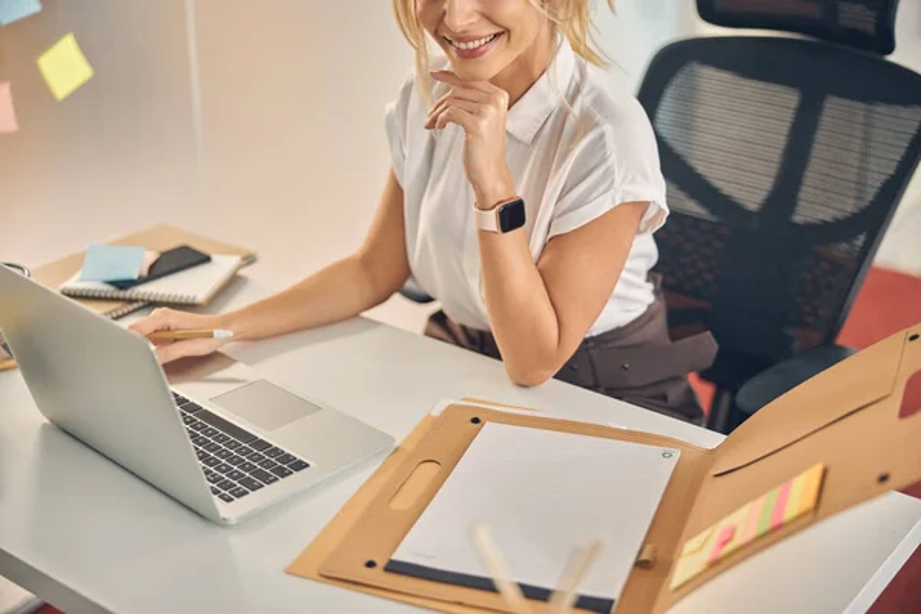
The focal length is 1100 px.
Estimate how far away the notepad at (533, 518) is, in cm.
104.7
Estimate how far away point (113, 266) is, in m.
1.577
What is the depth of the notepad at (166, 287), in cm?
155.1
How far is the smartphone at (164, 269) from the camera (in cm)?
161.5
